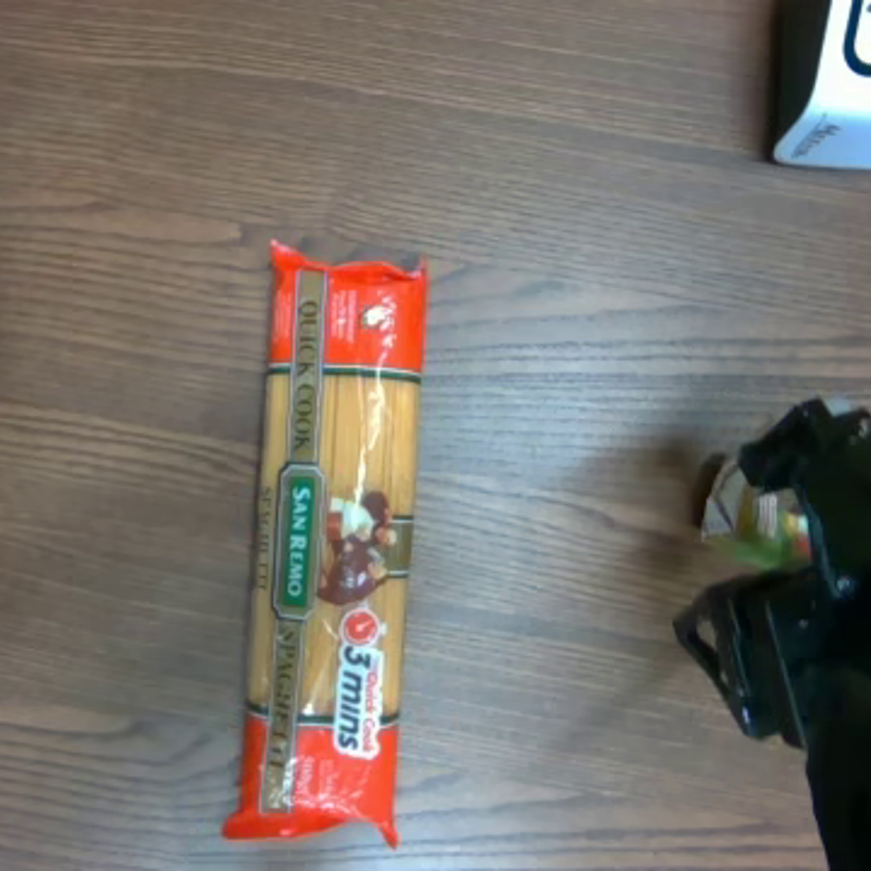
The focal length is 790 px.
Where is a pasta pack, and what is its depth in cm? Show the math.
Pixel: (347, 337)
Edges: (256, 541), (409, 550)
Size in the image = sqrt((409 - 256)^2 + (550 - 541)^2) = 153 px
True size: about 8.1 cm
Distance = focal length * true size / size in the image = 790 * 8.1 / 153 = 41.8 cm
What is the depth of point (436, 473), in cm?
44.3
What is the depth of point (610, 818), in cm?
43.7
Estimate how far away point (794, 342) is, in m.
0.451
